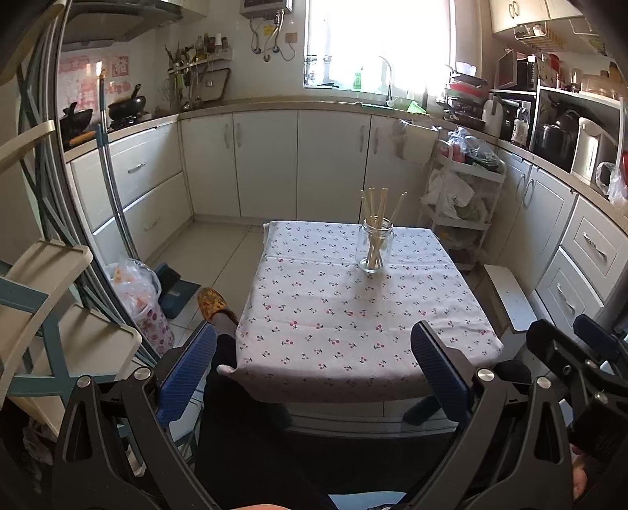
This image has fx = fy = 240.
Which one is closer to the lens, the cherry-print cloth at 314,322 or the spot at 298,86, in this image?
Going with the cherry-print cloth at 314,322.
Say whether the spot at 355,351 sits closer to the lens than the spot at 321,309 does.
yes
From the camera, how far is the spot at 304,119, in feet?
Estimated at 3.6ft.
